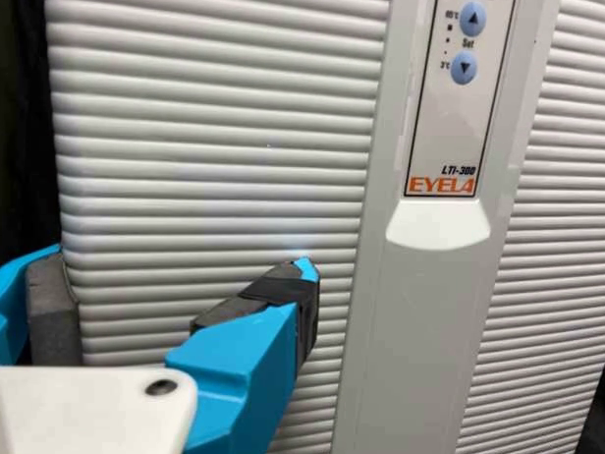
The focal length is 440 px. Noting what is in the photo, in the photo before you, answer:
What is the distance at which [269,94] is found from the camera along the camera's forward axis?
0.419 feet

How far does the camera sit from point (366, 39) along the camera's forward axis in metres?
0.131

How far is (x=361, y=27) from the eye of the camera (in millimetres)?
130

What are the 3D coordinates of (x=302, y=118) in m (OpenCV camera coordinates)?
(0.000, -0.032, 0.132)

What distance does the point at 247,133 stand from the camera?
0.131 m

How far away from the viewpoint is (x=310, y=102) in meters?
0.131

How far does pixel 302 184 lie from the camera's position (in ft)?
0.461

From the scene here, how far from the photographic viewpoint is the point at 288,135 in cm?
13.3

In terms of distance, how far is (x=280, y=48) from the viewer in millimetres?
125

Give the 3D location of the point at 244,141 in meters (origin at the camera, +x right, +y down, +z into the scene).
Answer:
(-0.018, -0.026, 0.132)

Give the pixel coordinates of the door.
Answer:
[231,141]
